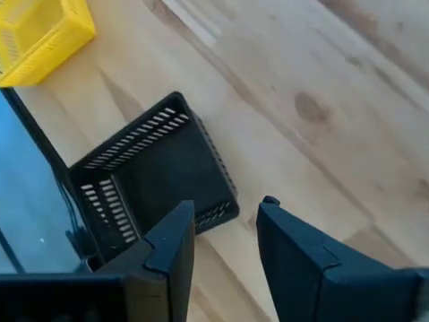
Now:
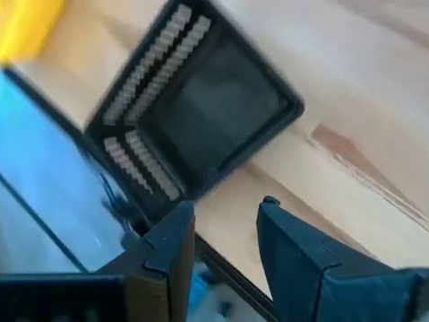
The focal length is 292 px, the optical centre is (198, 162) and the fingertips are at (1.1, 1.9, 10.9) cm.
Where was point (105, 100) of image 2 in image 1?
[91, 153]
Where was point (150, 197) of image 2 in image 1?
[107, 233]
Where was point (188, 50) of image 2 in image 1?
[164, 132]
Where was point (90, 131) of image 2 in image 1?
[71, 171]
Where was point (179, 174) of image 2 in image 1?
[138, 224]
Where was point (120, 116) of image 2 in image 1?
[100, 164]
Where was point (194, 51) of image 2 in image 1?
[168, 133]
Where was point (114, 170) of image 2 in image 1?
[81, 205]
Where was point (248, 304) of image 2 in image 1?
out of view
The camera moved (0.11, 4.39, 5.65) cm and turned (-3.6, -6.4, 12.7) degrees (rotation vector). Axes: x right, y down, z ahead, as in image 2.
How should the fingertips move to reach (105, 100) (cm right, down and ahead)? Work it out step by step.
Match in image 1: (91, 153)
Lens distortion: small
Corrected for the turn = (91, 153) rotated by (3.6, 6.4, -12.7) degrees = (125, 155)
Disparity in y = 155 - 100 = 55 px
Pixels from centre = 155 - 162 = -7 px
Depth = (focal length * move down - pixels from centre * move ahead) / disparity = (292 * 4.39 - (-7) * 5.65) / 55 = (1281.88 - (-39.55)) / 55 = 1321.43 / 55 = 24.0 cm
Right of the camera = (x - centre x) * depth / focal length = (105 - 198) * 24.0 / 292 = -7.6 cm
Down from the camera = (y - centre y) * depth / focal length = (100 - 162) * 24.0 / 292 = -5.1 cm
Offset = (right, down, depth) - fingertips = (-7.6, -5.1, 24.0) - (1.1, 1.9, 10.9) = (-8.7, -7.0, 13.1) cm
Between the fingers? no
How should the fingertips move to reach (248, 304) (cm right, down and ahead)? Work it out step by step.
Match in image 1: out of view, so can't triangulate
Depth by eye ~ 27.1 cm
Right of the camera = (x - centre x) * depth / focal length = (248 - 198) * 27.1 / 292 = 4.6 cm
Down from the camera = (y - centre y) * depth / focal length = (304 - 162) * 27.1 / 292 = 13.2 cm
Offset = (right, down, depth) - fingertips = (4.6, 13.2, 27.1) - (1.1, 1.9, 10.9) = (3.5, 11.3, 16.2) cm
Between the fingers? no
